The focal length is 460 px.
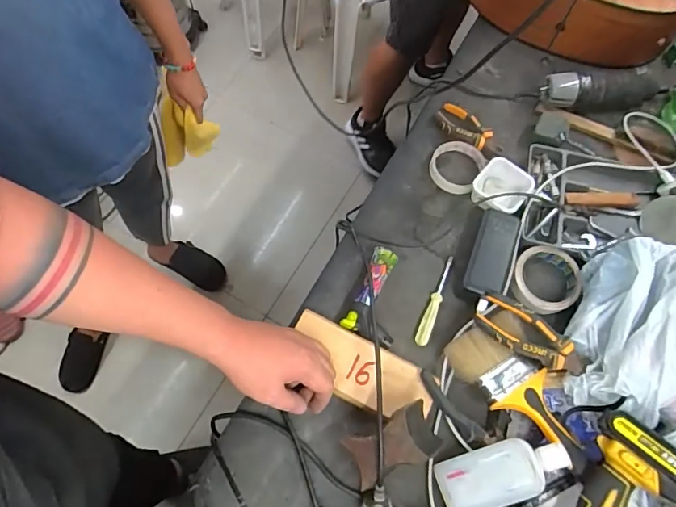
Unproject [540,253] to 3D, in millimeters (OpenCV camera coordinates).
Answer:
(298, -1, 683)

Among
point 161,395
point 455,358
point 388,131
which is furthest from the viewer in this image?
point 388,131

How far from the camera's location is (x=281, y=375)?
51.4cm

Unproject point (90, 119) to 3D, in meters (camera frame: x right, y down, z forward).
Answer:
(-0.344, -0.187, 0.645)

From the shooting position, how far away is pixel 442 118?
2.509ft

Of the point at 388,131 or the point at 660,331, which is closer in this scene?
the point at 660,331

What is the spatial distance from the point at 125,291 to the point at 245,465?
0.27 metres

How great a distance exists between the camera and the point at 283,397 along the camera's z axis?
1.707 ft

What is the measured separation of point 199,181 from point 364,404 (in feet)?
4.31

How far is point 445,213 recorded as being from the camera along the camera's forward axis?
71.0 centimetres

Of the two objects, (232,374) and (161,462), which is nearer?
(232,374)

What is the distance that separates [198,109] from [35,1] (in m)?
0.40

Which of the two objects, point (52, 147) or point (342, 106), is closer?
point (52, 147)

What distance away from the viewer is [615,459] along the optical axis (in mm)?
492

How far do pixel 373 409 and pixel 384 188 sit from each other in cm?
33.8

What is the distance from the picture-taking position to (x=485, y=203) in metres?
0.67

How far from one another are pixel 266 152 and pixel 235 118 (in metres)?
0.17

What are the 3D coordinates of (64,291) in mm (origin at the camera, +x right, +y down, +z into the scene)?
(-235, 32, 399)

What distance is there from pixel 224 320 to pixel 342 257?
0.733 ft

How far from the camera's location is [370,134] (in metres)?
1.52

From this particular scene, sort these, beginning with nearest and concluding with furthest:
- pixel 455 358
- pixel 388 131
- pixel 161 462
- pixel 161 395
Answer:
pixel 455 358, pixel 161 462, pixel 161 395, pixel 388 131

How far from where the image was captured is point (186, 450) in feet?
4.04

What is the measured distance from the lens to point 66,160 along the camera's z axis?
2.150ft
